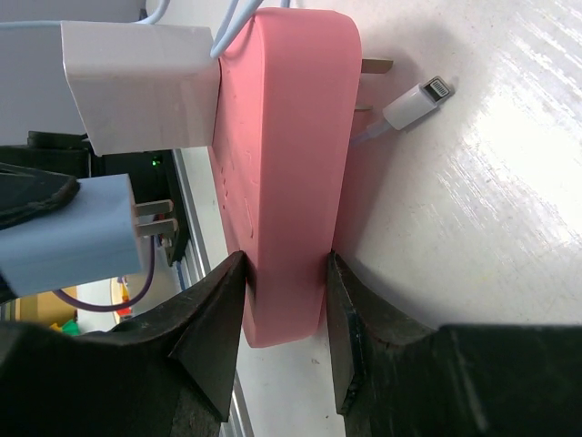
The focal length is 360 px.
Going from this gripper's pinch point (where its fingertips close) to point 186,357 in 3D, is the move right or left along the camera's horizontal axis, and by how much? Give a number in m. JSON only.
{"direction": "left", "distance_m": 0.017}

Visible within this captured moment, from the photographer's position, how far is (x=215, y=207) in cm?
28.9

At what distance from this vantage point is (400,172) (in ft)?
0.398

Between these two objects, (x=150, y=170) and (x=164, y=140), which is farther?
(x=150, y=170)

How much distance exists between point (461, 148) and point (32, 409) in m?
0.106

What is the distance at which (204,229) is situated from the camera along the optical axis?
317 mm

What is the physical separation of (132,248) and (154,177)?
0.915 ft

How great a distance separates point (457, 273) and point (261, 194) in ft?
0.210

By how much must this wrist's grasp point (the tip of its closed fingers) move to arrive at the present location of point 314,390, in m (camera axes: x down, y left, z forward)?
(0.066, -0.013, 0.024)

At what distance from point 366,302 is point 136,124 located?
0.118m

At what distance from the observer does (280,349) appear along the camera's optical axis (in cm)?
20.1

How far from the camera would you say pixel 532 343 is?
32 millimetres

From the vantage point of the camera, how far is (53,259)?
122 millimetres

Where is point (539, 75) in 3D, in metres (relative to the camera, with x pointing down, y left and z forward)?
(-0.033, -0.057, 0.084)

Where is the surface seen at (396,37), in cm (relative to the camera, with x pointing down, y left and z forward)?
(-6.1, -3.3, 12.0)

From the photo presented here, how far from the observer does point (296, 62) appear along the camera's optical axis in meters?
0.096

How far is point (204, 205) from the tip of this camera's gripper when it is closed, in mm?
184

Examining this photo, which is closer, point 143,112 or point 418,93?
point 418,93

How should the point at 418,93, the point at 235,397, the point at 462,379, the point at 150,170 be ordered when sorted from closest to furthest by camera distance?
the point at 462,379 → the point at 418,93 → the point at 235,397 → the point at 150,170

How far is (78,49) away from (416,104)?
11.3 cm

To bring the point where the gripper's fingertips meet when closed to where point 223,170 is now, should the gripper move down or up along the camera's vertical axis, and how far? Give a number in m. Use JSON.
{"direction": "up", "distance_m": 0.039}

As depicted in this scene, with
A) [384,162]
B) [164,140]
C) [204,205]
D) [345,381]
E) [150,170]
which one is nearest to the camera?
[345,381]

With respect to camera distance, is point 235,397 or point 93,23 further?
point 235,397

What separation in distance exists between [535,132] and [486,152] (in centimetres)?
1.3

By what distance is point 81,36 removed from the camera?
0.121 meters

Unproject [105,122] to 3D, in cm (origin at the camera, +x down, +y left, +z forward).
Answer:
(-3.7, 7.7, 14.1)

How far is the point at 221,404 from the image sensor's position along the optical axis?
0.327 feet
